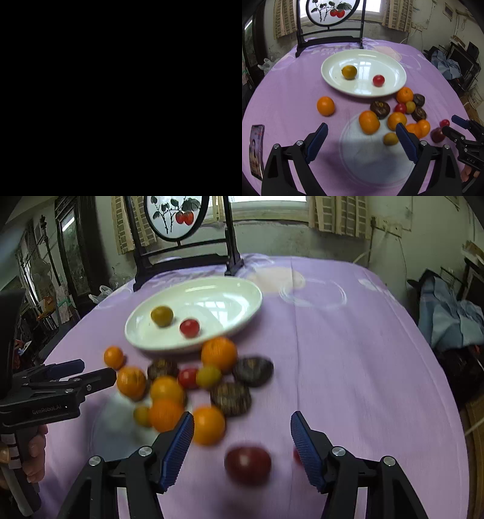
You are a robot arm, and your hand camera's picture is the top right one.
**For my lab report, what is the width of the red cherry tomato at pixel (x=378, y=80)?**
0.030 m

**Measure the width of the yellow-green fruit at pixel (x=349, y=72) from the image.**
0.040 m

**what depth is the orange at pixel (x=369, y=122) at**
0.147 m

